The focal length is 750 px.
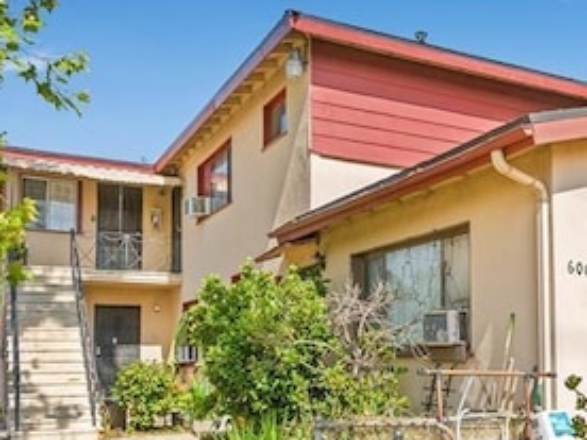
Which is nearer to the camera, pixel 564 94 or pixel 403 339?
pixel 403 339

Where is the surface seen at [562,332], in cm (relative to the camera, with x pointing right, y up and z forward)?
(226, -94, 599)

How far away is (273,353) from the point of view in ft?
24.0

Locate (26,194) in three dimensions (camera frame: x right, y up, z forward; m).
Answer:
(-6.31, 0.54, 19.59)

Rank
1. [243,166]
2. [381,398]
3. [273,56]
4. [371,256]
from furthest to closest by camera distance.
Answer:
[243,166], [273,56], [371,256], [381,398]

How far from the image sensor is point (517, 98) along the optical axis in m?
12.0

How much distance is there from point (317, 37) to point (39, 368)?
30.1 feet

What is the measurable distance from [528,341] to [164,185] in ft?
48.8

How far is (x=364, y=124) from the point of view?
11030 millimetres

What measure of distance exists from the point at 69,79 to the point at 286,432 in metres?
3.78

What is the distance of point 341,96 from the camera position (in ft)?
35.7

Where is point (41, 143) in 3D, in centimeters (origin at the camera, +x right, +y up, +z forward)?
(-581, 173, 1921)

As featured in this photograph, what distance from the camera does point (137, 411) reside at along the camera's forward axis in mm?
15168

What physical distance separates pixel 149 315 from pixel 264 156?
951cm

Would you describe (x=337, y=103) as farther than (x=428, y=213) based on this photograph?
Yes

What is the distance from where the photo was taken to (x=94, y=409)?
14.3 meters

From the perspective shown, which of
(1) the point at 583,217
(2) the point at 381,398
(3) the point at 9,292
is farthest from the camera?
(3) the point at 9,292

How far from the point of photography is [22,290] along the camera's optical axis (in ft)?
59.6

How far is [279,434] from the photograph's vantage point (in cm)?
683

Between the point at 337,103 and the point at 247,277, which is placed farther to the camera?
the point at 337,103

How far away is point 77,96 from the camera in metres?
7.47

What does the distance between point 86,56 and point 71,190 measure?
1330 centimetres

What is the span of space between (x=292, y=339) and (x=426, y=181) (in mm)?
2028
